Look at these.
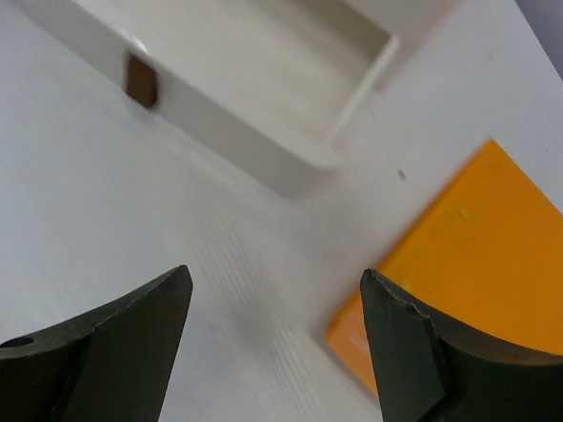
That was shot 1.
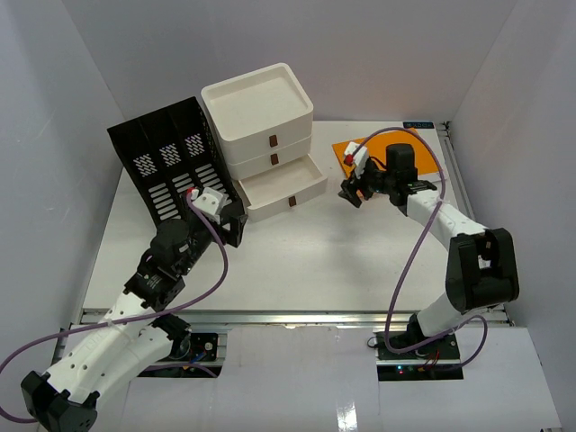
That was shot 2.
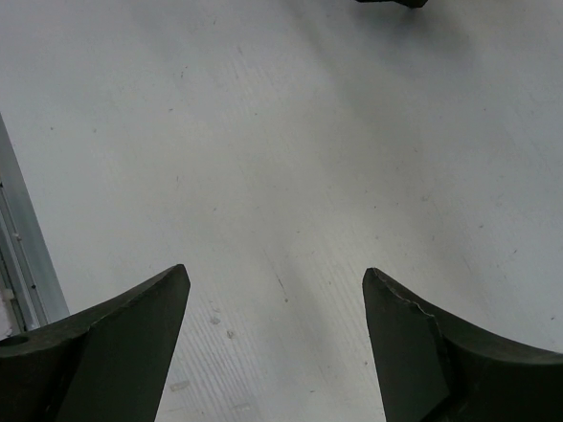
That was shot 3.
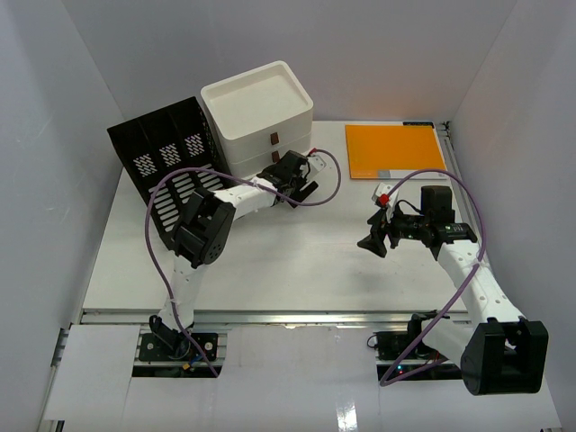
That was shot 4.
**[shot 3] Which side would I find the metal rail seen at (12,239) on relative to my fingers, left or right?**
Left.

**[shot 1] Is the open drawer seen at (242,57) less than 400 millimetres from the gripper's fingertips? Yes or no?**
Yes.

